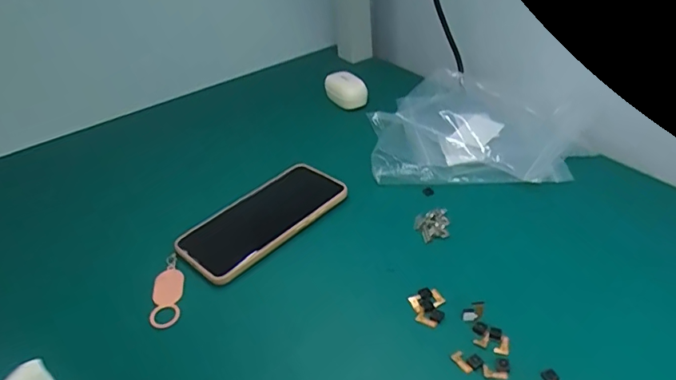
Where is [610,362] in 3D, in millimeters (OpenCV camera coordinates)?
(195, 124, 366)

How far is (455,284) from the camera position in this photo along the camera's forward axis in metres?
0.415

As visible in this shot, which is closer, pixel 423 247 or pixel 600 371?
pixel 600 371

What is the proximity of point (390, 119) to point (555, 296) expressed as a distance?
0.278 meters

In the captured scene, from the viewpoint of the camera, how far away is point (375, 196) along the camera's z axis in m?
0.513

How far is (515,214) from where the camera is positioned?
479mm

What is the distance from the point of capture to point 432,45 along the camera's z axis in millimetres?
922

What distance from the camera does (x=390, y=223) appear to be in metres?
0.477

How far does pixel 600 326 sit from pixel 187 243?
1.154ft

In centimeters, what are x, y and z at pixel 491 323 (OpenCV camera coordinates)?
(11.4, 9.9, 37.7)

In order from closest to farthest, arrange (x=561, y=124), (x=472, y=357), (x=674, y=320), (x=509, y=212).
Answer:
(x=472, y=357)
(x=674, y=320)
(x=509, y=212)
(x=561, y=124)

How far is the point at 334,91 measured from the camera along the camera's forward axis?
25.96 inches

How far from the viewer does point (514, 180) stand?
1.673 feet

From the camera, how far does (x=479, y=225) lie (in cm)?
47.0

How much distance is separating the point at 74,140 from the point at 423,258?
1.665 ft

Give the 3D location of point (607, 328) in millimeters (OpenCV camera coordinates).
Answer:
(209, 107, 394)

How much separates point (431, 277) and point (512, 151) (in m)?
0.180

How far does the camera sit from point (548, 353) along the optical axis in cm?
36.2

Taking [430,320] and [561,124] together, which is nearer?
[430,320]

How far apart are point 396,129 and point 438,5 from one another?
206 millimetres

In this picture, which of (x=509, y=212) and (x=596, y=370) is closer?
(x=596, y=370)

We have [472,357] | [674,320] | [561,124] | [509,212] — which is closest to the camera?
[472,357]

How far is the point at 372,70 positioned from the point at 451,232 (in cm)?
40.1
